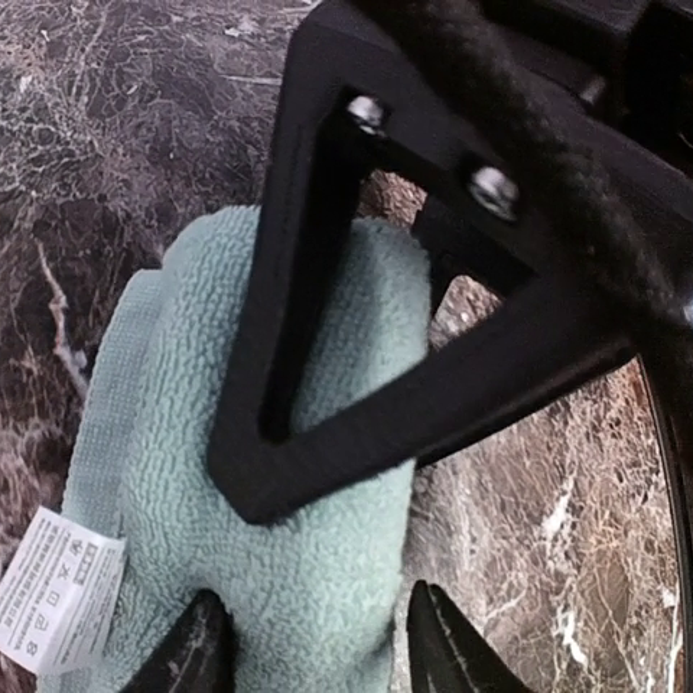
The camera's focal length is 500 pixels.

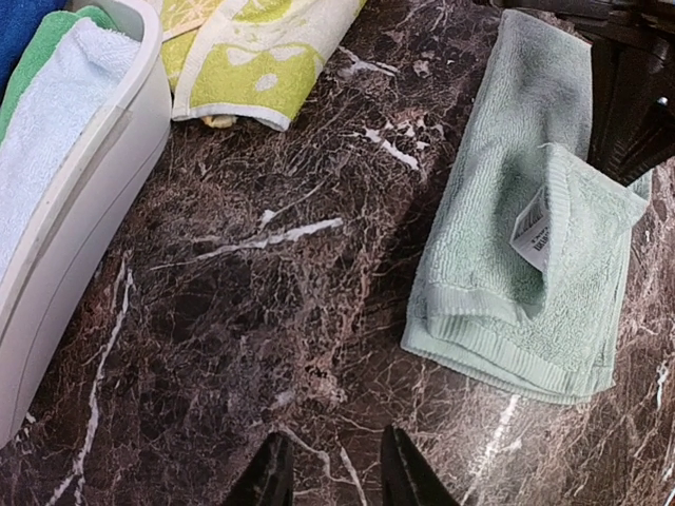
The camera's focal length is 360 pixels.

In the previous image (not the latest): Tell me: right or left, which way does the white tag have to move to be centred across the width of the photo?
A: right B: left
A

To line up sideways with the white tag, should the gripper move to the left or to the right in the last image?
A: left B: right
B

